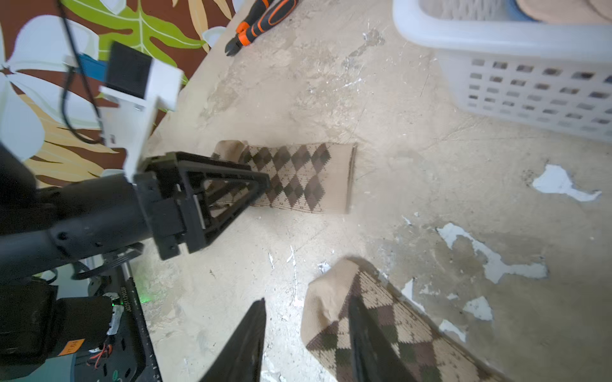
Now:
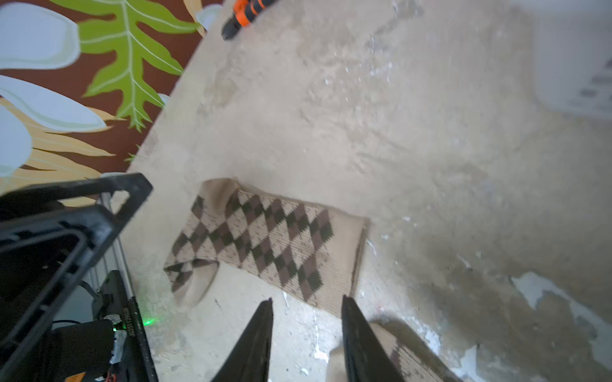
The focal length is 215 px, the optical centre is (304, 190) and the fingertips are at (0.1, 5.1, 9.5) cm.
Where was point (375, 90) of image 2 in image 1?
[347, 98]
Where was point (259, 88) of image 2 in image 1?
[256, 95]
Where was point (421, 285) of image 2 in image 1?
[376, 240]
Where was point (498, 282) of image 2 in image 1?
[428, 232]
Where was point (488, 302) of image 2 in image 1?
[421, 247]
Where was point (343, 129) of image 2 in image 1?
[322, 127]
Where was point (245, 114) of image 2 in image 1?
[243, 117]
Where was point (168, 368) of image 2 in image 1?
[163, 335]
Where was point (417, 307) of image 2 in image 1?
[372, 257]
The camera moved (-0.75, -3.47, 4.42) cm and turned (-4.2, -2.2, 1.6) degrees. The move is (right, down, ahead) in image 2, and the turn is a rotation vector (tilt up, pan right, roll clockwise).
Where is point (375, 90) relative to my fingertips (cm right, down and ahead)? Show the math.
Same point in image 1: (347, 98)
Lens distortion: small, but non-square pixels can throw off triangulation
Estimated depth ≈ 19.8 cm
Right of the camera ≈ 6.5 cm
Down from the camera ≈ -8.6 cm
From the fingertips = (right, down, depth) - fingertips = (6.5, -8.6, 19.8) - (0.1, 5.1, 9.5) = (6.4, -13.7, 10.3) cm
Would the fingertips close on that exact spot? no
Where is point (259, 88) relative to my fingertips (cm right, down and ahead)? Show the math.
Same point in image 1: (256, 95)
Lens distortion: small, but non-square pixels can throw off triangulation
Estimated depth ≈ 28.3 cm
Right of the camera ≈ -5.9 cm
Down from the camera ≈ -12.6 cm
From the fingertips = (right, down, depth) - fingertips = (-5.9, -12.6, 28.3) - (0.1, 5.1, 9.5) = (-6.0, -17.7, 18.8) cm
Would the fingertips close on that exact spot? no
